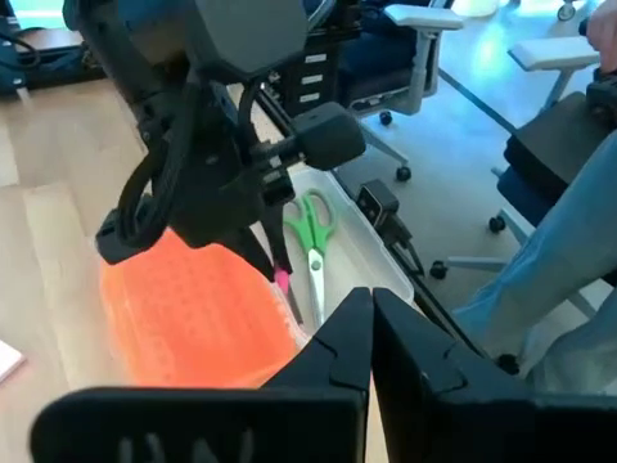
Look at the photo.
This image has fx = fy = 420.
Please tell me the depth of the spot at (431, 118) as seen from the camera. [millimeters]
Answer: 2160 mm
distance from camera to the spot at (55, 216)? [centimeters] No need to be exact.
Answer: 48 cm
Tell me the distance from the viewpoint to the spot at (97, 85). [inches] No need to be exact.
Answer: 26 in
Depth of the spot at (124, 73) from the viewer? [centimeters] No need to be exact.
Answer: 23 cm
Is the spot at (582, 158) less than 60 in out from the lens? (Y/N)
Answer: Y
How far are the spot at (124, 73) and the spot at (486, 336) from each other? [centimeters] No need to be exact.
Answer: 115 cm
